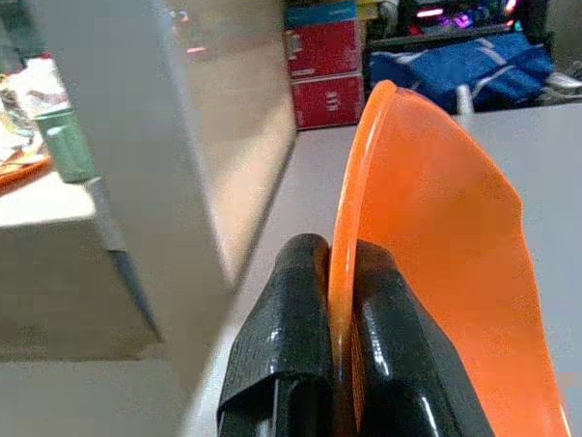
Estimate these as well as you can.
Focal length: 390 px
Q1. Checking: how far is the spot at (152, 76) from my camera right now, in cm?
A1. 22

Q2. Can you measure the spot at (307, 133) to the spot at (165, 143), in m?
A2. 0.52

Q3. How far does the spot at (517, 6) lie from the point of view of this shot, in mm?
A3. 889

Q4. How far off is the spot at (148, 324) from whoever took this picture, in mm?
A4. 356

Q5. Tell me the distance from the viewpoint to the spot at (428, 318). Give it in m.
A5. 0.07

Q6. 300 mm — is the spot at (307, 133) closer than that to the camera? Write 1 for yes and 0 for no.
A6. 0

